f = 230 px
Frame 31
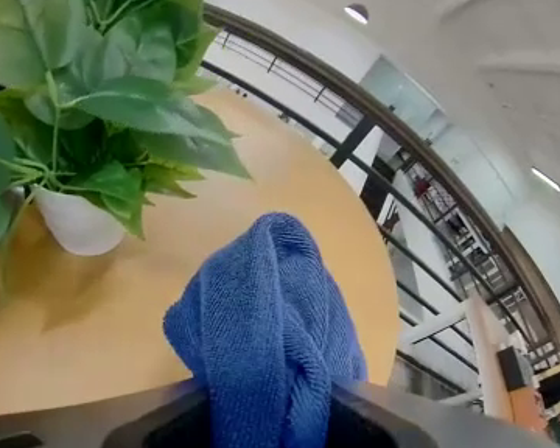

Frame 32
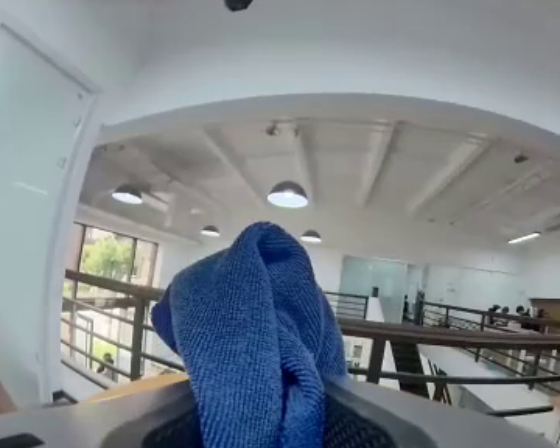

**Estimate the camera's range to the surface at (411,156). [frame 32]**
329.4cm.

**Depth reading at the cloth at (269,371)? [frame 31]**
7.5cm.

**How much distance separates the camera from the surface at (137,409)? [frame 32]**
5.2cm.

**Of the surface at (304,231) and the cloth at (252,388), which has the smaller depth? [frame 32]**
The cloth at (252,388).

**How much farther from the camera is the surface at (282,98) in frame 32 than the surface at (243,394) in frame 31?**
123.6cm.

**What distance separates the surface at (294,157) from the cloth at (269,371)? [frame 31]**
63.1cm.

